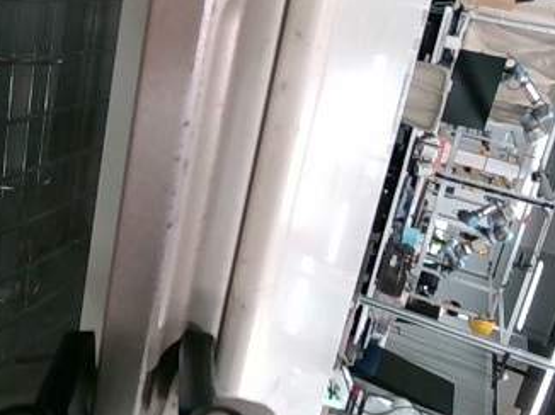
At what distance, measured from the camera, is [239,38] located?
0.433ft

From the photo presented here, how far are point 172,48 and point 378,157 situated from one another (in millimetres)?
175

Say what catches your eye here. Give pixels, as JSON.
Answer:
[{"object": "wire rack", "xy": [36, 96]}]

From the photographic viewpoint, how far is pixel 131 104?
5.24 inches

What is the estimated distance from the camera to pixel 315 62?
138 millimetres

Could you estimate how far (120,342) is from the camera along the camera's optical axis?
139 millimetres

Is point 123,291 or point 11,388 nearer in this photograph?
point 123,291

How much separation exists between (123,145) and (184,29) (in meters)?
0.033

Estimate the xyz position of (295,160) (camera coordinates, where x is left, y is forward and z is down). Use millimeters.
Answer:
(-4, 147, -11)

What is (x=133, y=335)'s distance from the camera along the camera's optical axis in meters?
0.138

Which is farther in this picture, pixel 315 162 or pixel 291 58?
pixel 315 162

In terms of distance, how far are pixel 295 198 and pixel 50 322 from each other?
222 millimetres

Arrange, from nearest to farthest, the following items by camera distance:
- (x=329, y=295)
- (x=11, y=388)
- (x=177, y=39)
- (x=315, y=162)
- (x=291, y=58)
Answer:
1. (x=177, y=39)
2. (x=291, y=58)
3. (x=315, y=162)
4. (x=329, y=295)
5. (x=11, y=388)

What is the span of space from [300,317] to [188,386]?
9.0 centimetres

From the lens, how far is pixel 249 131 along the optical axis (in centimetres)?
14.2

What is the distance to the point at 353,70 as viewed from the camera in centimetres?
17.5

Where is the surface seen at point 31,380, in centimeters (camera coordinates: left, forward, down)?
(11.1, 29.5, 7.8)

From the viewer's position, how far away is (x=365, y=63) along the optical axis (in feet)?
0.618
